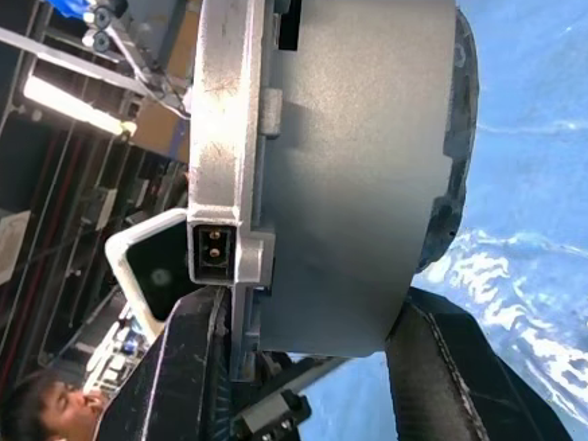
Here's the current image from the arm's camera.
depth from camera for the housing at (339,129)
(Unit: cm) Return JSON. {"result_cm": 7.9}
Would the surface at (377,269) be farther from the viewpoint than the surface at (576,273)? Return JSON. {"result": false}
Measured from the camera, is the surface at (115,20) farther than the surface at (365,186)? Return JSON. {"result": true}
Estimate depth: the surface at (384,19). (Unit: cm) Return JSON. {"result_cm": 8.1}
